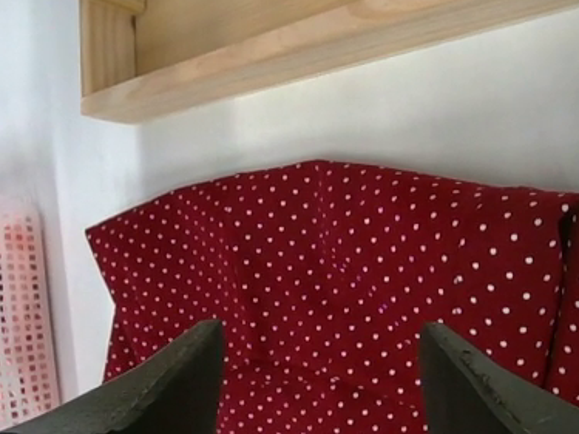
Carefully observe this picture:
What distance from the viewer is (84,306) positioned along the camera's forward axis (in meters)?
0.614

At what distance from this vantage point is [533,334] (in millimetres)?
280

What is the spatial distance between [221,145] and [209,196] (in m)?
0.057

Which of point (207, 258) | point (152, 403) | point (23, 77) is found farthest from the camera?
point (23, 77)

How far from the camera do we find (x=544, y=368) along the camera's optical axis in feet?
0.921

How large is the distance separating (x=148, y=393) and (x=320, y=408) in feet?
1.048

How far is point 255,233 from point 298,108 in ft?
0.317

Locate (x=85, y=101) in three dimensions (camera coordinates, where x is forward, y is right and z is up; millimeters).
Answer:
(523, -171, 95)

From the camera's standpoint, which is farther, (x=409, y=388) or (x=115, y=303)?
(x=115, y=303)

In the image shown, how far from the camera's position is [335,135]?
0.425 metres

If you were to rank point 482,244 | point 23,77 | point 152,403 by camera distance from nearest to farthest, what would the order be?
point 152,403 < point 482,244 < point 23,77

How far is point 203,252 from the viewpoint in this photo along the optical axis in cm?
46.8

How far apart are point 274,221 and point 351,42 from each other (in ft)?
0.420

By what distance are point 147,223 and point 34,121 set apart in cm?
28.0

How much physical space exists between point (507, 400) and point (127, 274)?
0.459m

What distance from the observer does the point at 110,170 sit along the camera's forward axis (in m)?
0.601

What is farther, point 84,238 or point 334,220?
point 84,238

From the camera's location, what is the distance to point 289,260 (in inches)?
16.40

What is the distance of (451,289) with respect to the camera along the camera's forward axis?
1.036ft

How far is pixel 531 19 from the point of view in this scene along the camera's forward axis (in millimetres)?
342

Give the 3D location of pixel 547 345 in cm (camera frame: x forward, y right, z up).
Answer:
(27.9, 12.2, -6.1)

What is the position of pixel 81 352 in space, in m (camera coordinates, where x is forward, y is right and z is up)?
(0.609, -0.211, -0.138)
